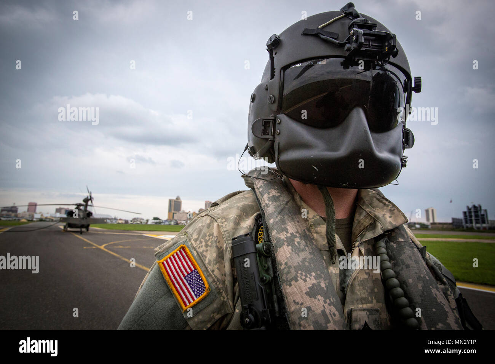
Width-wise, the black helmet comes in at 29.5 centimeters.
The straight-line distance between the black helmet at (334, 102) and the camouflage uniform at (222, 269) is 36.2 centimeters.
